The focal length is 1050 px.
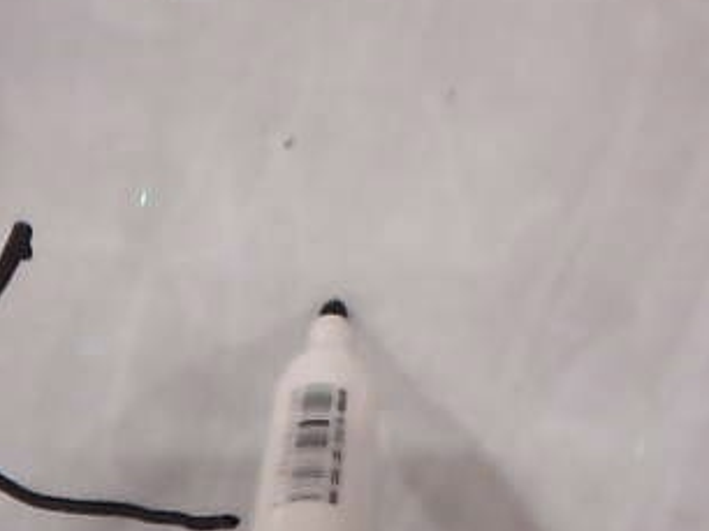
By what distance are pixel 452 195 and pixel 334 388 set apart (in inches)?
1.55

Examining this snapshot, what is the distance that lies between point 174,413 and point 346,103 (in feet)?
0.200

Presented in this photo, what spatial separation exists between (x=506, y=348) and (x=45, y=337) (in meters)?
0.079

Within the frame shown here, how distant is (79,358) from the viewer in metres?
0.183

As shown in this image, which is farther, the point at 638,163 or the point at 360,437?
the point at 638,163

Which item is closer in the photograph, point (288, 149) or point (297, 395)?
point (297, 395)

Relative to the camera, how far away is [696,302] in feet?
0.536

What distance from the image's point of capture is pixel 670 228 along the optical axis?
0.532ft

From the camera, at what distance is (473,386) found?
0.172 metres

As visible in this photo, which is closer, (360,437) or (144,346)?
(360,437)

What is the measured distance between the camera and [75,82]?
0.173 m

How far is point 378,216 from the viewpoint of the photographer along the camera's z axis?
16.9cm

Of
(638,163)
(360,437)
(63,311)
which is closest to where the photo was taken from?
(360,437)

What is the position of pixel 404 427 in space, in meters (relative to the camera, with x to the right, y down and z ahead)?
(0.008, 0.027, 0.175)

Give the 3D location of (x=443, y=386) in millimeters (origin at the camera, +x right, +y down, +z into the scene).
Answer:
(15, 20, 173)

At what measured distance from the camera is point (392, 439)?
176 millimetres

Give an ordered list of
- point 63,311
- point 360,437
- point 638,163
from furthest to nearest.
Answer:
point 63,311
point 638,163
point 360,437

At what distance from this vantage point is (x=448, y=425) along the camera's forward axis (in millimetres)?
174

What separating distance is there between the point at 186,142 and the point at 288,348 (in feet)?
0.123

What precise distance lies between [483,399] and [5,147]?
0.089 metres

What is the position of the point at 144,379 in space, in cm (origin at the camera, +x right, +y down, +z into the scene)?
(-3.6, 2.0, 18.2)

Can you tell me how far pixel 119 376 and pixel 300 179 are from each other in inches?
1.87

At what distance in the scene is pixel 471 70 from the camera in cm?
16.3
